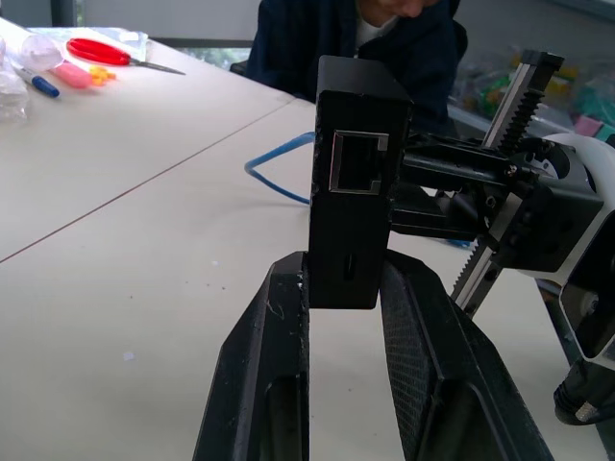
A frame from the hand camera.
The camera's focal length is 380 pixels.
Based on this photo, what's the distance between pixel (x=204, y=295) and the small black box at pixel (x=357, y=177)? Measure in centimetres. 17.4
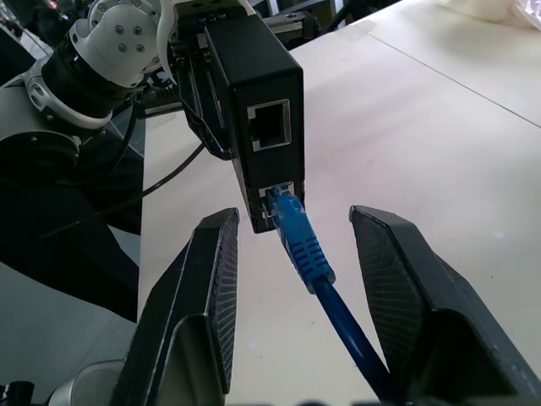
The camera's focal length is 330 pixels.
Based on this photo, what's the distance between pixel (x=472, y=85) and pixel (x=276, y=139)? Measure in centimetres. 37.0
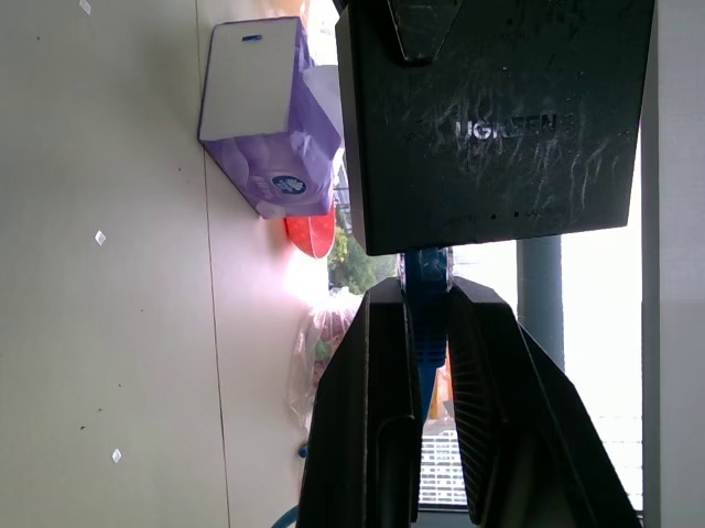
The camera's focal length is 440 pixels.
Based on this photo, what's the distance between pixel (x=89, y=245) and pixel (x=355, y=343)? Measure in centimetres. 15.9
